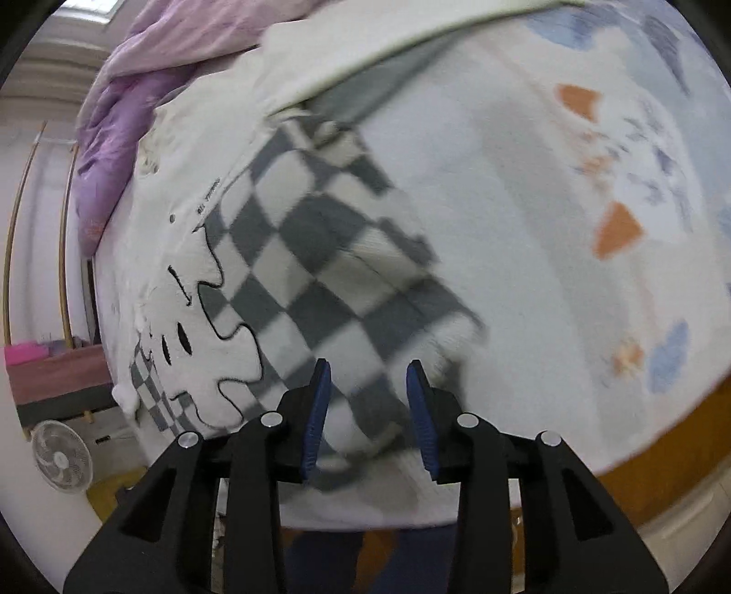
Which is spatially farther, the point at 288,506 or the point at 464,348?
the point at 288,506

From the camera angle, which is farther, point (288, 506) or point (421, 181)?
point (288, 506)

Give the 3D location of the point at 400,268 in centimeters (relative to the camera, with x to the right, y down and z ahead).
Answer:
(3.4, -2.8, 26.2)

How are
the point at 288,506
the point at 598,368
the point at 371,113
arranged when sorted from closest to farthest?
the point at 598,368 < the point at 371,113 < the point at 288,506

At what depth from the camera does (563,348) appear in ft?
0.725

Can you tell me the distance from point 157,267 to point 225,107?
0.330m

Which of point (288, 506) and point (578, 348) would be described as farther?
point (288, 506)

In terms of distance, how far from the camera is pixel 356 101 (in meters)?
0.270

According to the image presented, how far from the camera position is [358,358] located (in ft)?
0.926

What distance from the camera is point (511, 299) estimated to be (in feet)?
0.792

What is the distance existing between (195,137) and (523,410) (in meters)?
0.640

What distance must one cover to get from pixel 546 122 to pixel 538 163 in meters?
0.055

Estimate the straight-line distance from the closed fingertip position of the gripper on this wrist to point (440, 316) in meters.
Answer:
0.147

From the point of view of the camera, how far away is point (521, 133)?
21.9 centimetres

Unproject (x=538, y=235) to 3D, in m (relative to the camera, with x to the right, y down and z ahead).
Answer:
(0.166, -0.060, 0.225)

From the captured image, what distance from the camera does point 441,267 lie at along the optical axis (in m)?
0.267

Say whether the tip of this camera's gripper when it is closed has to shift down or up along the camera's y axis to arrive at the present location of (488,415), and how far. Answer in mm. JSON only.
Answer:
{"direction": "down", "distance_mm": 87}

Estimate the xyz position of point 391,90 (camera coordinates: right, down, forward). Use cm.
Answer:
(3.2, -24.1, 26.1)

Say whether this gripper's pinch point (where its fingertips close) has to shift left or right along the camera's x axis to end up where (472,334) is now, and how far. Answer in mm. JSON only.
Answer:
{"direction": "right", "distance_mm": 103}

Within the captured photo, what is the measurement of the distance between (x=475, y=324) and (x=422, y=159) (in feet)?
0.577

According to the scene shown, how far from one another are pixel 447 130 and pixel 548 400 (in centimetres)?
30.0

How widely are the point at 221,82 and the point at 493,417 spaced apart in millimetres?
664

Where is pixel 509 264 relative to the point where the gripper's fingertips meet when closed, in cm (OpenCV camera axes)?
(13.6, -6.8, 11.1)

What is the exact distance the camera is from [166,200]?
0.427 meters

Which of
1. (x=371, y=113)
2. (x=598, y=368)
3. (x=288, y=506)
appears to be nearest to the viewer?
(x=598, y=368)

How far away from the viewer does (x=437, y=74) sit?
0.243 m

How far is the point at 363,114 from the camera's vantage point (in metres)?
0.273
